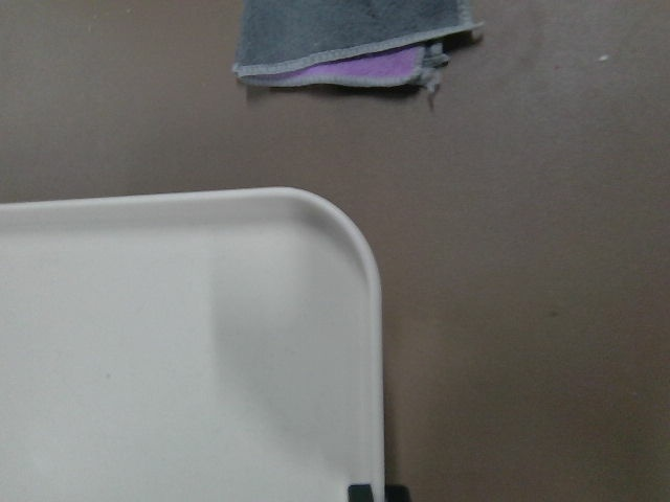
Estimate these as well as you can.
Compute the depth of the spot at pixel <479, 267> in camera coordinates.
around 24.4 cm
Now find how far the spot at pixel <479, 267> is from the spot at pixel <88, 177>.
around 26.3 cm
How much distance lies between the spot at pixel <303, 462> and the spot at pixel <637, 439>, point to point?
around 15.0 cm
